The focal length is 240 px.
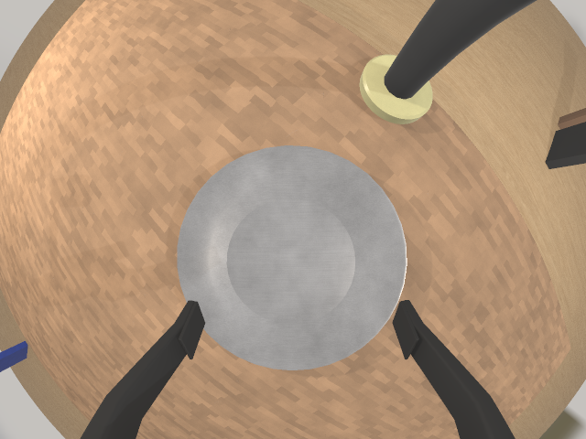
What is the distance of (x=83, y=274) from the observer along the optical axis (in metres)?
0.28

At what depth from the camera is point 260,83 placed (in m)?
0.26

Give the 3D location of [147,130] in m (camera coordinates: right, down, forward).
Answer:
(-0.189, -0.116, 0.265)

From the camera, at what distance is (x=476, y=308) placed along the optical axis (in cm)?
25.5

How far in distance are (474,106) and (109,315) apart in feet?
5.60

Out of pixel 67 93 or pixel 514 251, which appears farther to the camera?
pixel 67 93

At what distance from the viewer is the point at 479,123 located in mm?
1024

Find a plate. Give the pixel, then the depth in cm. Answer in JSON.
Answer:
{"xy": [292, 257], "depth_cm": 25.8}

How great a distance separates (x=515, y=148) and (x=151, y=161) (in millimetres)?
1749

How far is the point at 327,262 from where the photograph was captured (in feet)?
0.84

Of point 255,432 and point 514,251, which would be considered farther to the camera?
point 255,432

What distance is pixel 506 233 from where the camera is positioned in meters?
0.25

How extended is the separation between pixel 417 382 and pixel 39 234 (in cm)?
68.1

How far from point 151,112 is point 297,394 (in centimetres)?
42.0

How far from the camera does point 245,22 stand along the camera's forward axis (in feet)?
0.84

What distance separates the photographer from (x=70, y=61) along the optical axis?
0.884 feet

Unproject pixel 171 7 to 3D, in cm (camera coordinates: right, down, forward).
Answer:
(-20.0, -34.9, 25.9)
